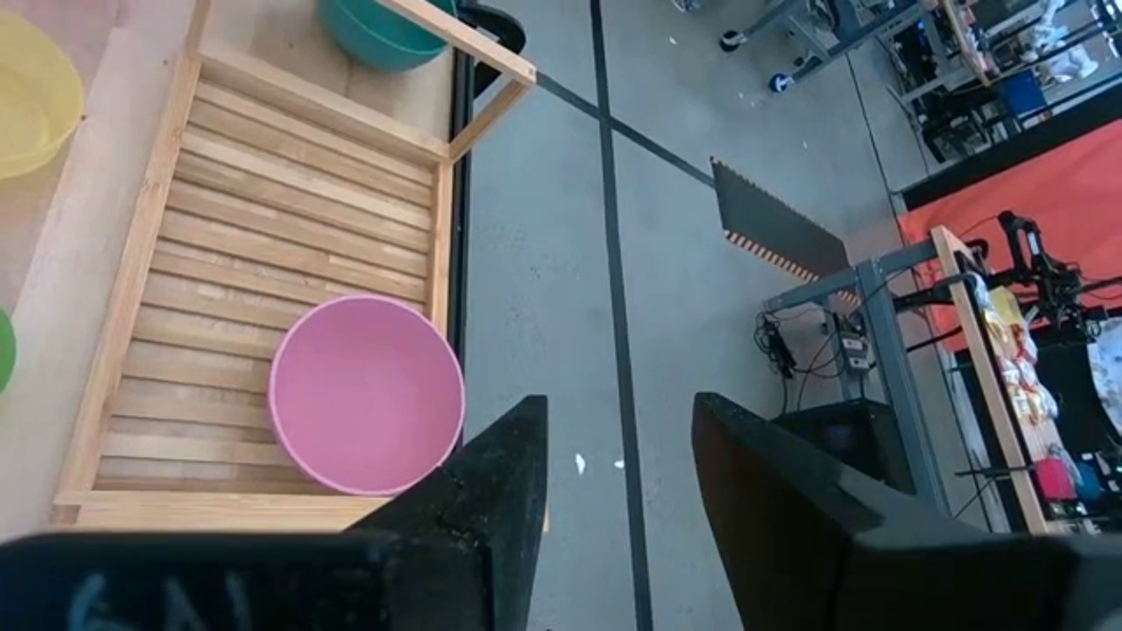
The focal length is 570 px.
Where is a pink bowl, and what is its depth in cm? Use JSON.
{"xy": [365, 393], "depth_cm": 47.2}
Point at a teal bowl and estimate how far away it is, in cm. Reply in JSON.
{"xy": [379, 28], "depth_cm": 57.1}
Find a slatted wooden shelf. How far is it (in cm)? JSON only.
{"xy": [263, 246], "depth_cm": 47.0}
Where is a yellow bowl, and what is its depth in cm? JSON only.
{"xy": [32, 106], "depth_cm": 39.6}
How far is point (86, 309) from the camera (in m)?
0.38
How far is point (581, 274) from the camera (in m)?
2.02
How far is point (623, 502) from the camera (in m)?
1.80
